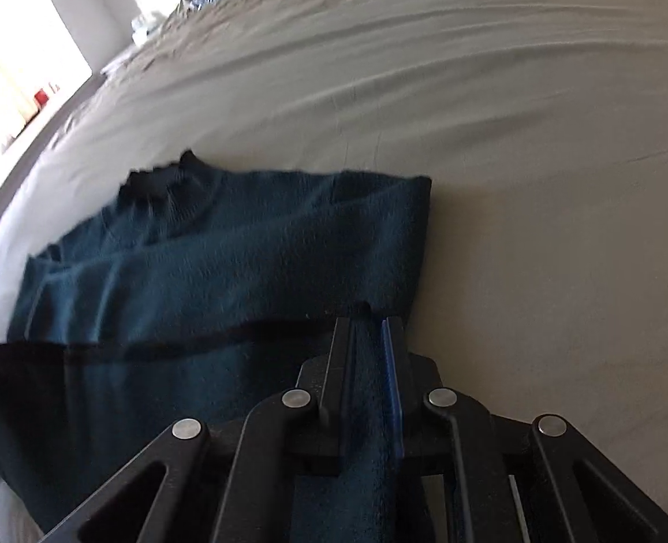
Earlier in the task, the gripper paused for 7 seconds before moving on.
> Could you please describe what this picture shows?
A black two-jawed gripper is positioned over a dark teal garment that lies partly folded on a wide, light greyish-beige fabric surface, with a bright area in the top left corner.
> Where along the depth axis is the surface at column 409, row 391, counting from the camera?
Somewhere near 84 millimetres.
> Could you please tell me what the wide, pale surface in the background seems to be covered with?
It seems to be covered with a woven fabric, such as a cotton sheet.
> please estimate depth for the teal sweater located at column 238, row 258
Maybe 230 millimetres.
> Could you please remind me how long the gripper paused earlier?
The gripper paused for 7 seconds.
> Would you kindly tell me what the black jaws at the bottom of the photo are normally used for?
They are normally used for gripping and holding objects.
